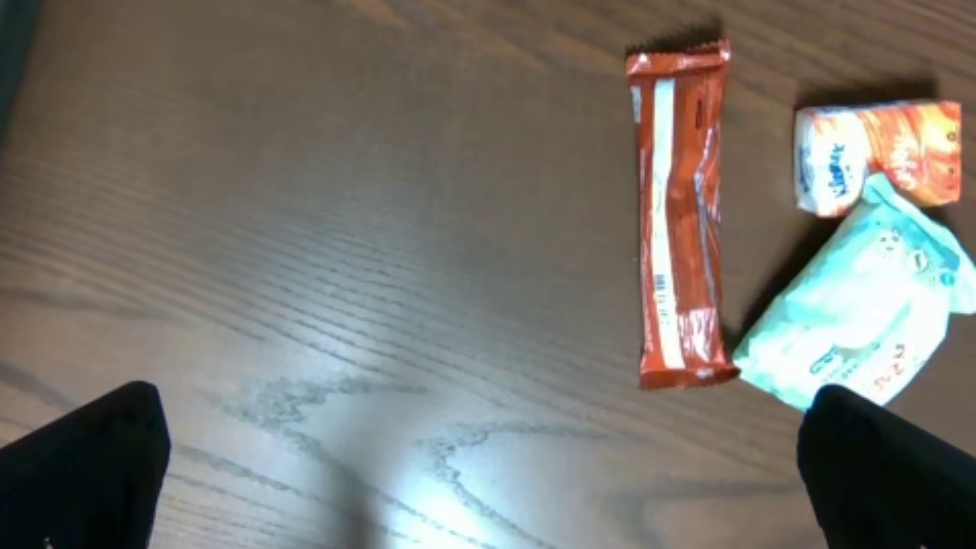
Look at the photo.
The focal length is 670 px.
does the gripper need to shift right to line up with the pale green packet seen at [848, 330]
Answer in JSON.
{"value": true}
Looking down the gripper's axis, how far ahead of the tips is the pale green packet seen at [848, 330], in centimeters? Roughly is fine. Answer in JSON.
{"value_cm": 19}
